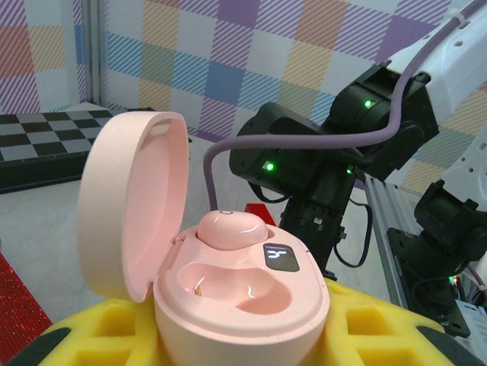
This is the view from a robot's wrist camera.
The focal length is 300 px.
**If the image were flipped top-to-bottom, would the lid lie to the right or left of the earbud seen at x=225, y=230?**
left

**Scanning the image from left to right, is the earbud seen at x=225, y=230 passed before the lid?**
no

